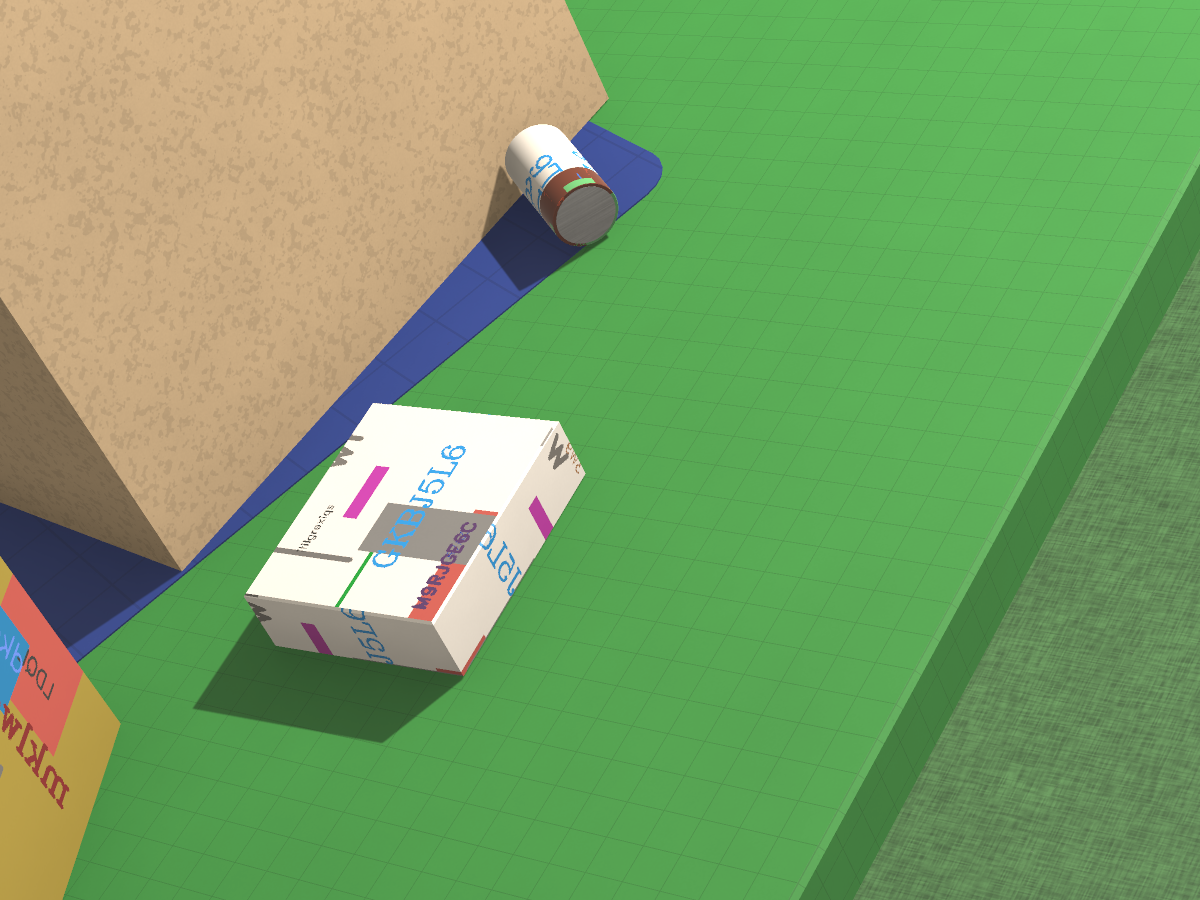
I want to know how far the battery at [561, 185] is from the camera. Approximately 1.064m.
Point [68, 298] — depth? Approximately 0.962m.
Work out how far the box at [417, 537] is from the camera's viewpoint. Approximately 0.953m.
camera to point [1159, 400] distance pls Approximately 1.966m.
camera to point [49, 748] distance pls Approximately 0.936m.
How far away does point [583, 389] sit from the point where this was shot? Approximately 1.020m.
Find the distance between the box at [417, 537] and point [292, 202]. Approximately 0.146m.
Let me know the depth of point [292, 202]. Approximately 1.027m.
